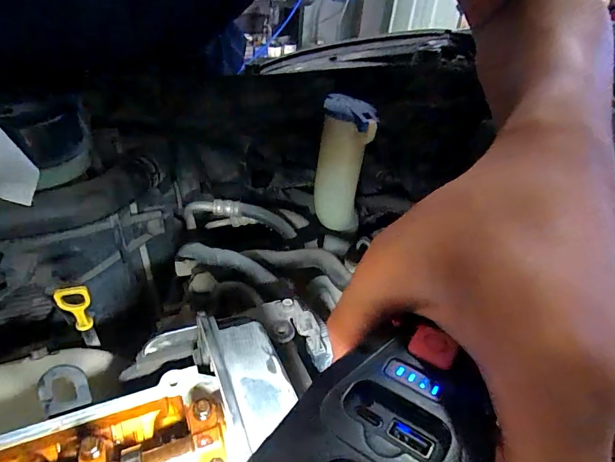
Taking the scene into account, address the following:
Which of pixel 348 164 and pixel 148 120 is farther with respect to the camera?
pixel 148 120

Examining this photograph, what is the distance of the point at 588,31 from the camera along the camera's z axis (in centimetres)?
24.5

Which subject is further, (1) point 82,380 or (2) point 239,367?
(1) point 82,380

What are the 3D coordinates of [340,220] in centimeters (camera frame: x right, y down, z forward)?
(4.0, -1.2, 45.3)

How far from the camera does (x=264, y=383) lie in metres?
0.238

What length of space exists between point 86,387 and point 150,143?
1.042 ft

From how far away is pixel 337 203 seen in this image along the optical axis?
1.415 feet

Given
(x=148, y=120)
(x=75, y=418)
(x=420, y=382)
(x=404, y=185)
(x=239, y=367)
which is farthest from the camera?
(x=148, y=120)

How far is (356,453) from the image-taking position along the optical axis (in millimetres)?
107

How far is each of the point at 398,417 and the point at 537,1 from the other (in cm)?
29.3

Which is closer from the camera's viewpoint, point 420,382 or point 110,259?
point 420,382

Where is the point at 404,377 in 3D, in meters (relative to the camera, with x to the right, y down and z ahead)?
(0.033, 0.049, 0.129)

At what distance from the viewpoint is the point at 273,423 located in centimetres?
21.8

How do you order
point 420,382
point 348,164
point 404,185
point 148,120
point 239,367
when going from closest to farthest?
1. point 420,382
2. point 239,367
3. point 348,164
4. point 404,185
5. point 148,120

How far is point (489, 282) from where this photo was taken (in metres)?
0.121

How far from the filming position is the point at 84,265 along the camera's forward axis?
504 millimetres

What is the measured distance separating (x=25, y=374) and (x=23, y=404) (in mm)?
30

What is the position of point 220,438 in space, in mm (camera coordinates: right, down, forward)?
(-57, 137, 253)

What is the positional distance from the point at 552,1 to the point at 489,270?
247mm

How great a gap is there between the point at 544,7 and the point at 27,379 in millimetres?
520

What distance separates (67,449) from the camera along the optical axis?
0.884 ft

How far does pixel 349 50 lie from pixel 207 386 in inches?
16.51

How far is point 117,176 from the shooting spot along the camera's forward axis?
16.51 inches
